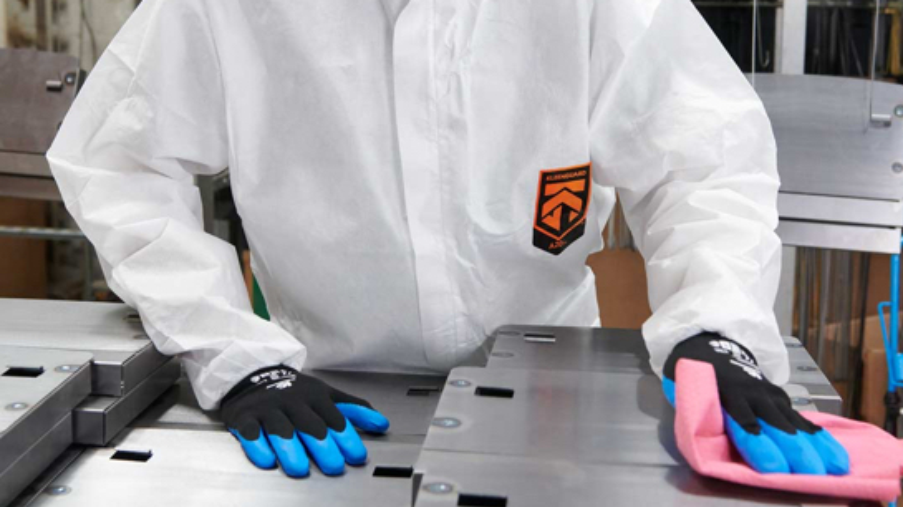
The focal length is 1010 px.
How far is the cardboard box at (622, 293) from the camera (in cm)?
305.1
